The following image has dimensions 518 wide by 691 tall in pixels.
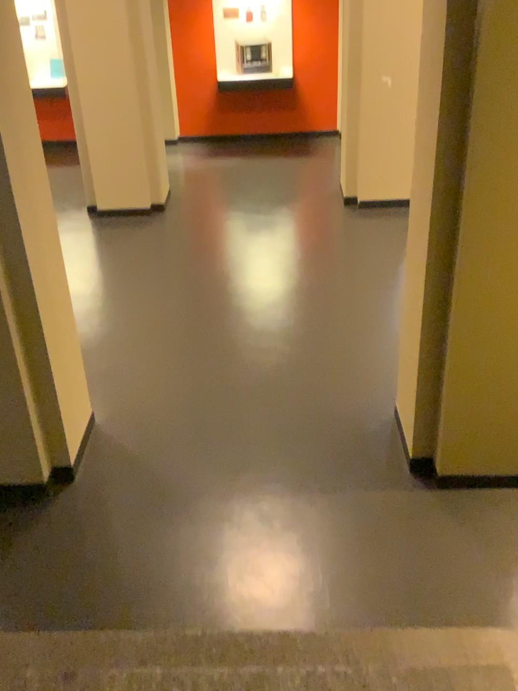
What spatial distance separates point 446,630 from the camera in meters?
3.39

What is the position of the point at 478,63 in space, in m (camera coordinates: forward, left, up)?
(3.03, -0.86, 1.11)

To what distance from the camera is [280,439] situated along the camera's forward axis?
4686 mm

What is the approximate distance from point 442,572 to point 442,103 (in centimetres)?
217

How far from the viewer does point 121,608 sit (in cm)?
359

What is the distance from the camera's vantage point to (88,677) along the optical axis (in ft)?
9.93

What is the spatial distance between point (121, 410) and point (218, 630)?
1.91 meters

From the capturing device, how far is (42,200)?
391cm

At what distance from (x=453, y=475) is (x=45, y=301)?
234cm

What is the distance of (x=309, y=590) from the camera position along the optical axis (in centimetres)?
365

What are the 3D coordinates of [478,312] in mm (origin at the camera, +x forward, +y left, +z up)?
(3609, -1025, 153)

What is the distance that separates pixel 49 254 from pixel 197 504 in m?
1.55

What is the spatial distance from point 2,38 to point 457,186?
2110 millimetres

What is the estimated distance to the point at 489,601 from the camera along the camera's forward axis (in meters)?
3.56

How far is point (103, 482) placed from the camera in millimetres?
4398

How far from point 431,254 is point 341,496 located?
142 cm

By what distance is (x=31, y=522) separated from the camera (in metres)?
4.14

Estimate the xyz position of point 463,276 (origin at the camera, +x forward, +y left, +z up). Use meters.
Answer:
(3.52, -0.94, 0.31)
